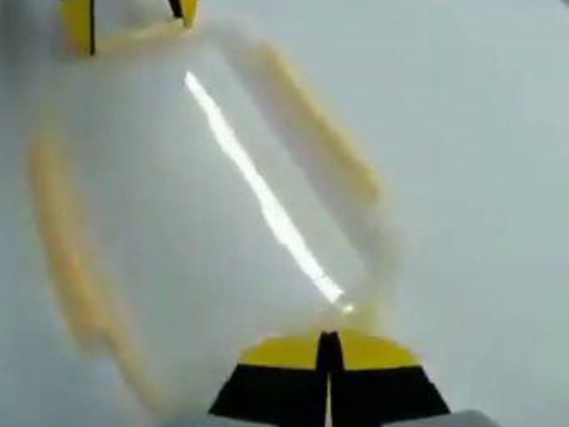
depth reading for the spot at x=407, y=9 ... 11.2 inches
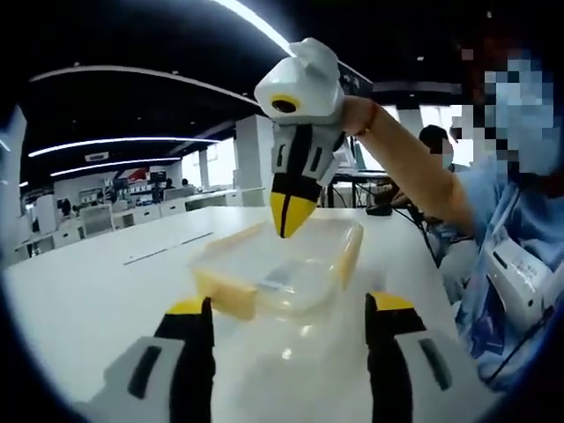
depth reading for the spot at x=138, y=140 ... 142.8 inches
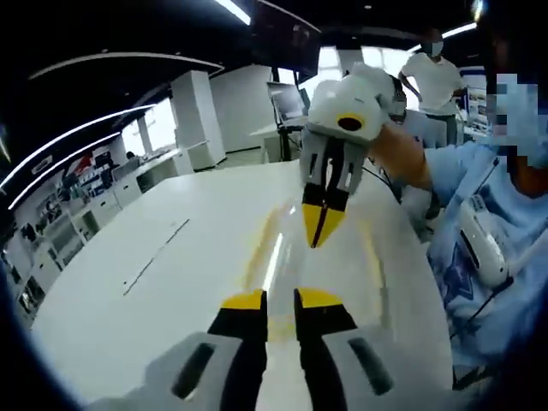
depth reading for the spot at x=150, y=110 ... 163.5 inches
